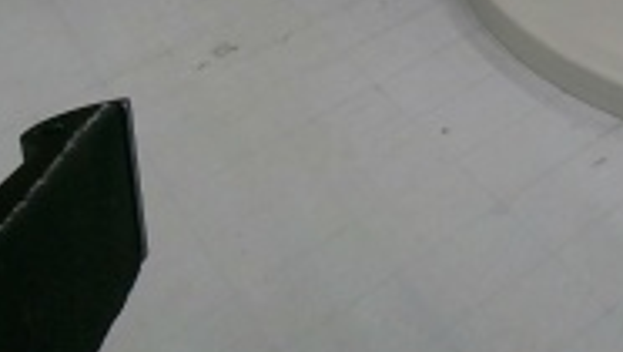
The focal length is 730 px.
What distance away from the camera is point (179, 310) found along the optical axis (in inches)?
7.47

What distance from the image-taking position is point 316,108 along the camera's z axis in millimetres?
226

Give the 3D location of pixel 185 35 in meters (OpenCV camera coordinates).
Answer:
(-0.044, -0.050, 0.257)

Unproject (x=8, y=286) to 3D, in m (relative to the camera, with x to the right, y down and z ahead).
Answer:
(-0.028, 0.010, 0.070)

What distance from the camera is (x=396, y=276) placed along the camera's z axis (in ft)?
0.612

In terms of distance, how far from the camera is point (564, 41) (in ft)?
0.703

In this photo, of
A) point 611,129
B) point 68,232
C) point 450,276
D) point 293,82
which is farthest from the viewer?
point 293,82

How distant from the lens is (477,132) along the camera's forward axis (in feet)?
0.693

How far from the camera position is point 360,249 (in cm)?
19.3

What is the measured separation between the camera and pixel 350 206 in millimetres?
202

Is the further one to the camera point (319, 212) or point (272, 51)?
point (272, 51)

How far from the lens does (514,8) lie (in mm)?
227

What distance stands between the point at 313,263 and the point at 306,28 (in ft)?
0.309

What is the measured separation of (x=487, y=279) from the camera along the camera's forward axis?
182mm

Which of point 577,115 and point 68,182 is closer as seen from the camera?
point 68,182

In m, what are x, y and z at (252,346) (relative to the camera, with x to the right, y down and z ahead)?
(-0.014, 0.041, 0.181)

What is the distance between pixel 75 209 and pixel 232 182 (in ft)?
0.429

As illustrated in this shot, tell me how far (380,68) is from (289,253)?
72mm

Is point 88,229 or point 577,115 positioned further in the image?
point 577,115

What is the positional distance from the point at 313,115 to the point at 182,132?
0.133 feet

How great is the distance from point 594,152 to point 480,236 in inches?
1.70

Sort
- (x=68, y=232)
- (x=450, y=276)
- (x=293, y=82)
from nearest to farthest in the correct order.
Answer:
1. (x=68, y=232)
2. (x=450, y=276)
3. (x=293, y=82)

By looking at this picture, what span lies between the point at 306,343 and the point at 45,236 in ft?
0.365
